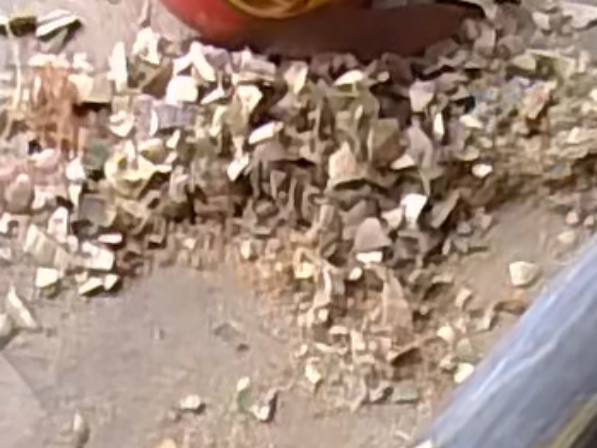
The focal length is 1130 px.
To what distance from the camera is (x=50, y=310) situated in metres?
0.56

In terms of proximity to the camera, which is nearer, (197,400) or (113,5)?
(197,400)

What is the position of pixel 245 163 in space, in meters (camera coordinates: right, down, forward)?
(-0.027, -0.031, 0.565)

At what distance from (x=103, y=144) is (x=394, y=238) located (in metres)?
0.16

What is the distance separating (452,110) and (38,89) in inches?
8.60

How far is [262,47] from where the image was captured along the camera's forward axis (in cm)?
61.9

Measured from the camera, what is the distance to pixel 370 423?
1.788 feet

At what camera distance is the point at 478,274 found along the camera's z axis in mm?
583

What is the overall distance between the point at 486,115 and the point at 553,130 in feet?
0.12

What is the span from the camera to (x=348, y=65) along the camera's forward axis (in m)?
0.61

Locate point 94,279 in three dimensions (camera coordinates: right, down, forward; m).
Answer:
(-0.101, 0.027, 0.564)

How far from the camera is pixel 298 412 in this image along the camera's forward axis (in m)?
0.55

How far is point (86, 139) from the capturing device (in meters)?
0.58

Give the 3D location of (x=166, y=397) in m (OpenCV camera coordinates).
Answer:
(-0.063, 0.083, 0.546)

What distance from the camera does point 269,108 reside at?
576 mm

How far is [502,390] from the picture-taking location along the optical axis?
1.478 ft

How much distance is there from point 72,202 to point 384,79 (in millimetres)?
175

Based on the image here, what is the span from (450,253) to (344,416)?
0.336 feet

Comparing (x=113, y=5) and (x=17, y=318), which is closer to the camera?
(x=17, y=318)

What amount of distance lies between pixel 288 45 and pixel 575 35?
6.65 inches
